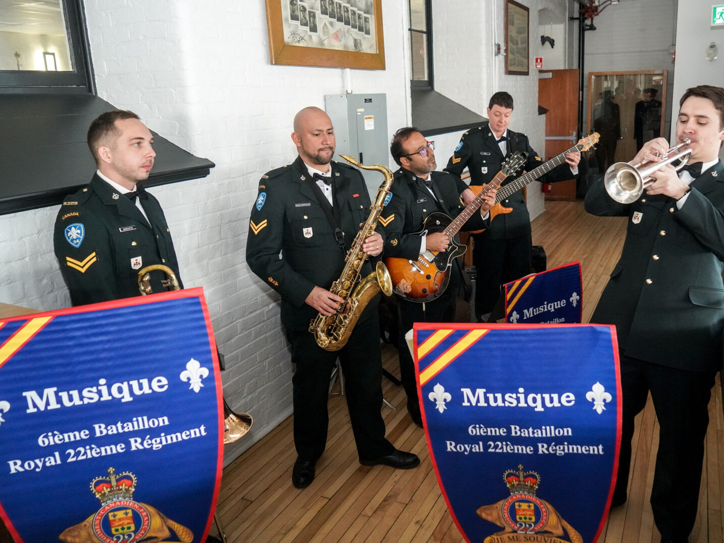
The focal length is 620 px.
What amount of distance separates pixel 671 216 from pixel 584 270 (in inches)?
170

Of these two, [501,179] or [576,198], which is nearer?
[501,179]

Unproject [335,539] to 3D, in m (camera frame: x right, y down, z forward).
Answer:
(-0.11, 1.13, 2.63)

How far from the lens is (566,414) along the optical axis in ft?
5.08

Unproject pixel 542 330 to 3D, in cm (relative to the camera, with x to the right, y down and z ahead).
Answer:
(45, 15, 153)

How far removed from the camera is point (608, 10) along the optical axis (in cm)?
1098

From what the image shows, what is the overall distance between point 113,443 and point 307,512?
1.46 m

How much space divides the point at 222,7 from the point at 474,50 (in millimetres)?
4425

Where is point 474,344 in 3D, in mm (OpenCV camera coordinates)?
(283, 182, 1550)

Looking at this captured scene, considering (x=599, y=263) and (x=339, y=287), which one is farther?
(x=599, y=263)

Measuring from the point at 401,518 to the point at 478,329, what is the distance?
153 centimetres

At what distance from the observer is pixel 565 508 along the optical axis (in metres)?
1.61

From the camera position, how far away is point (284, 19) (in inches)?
136

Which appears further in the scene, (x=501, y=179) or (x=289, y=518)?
(x=501, y=179)

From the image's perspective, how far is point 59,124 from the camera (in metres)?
2.84

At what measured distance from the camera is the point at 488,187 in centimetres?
386

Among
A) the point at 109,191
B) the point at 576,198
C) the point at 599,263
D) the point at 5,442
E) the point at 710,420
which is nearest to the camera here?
the point at 5,442

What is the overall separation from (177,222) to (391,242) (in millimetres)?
1080

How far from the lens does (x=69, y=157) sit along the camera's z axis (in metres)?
2.68

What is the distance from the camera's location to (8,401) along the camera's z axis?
151 cm

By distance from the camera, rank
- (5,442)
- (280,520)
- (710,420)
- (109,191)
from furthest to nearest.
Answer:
(710,420) → (280,520) → (109,191) → (5,442)

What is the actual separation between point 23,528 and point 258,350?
78.7 inches

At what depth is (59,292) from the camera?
8.62ft
